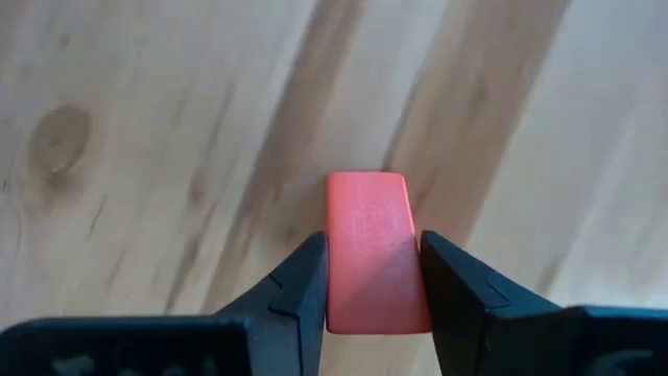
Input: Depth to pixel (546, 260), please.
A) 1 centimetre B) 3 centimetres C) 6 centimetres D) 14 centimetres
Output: D
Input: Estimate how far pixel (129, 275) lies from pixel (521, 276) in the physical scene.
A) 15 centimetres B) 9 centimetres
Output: A
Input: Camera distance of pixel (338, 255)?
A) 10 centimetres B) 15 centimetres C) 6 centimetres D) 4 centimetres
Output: A
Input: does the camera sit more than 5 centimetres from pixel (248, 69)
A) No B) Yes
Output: B
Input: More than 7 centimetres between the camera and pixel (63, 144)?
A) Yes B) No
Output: A
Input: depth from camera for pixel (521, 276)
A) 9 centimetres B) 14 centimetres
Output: B
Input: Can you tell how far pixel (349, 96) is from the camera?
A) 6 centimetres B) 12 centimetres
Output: B
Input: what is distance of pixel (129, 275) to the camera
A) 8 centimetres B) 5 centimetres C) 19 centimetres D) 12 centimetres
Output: D
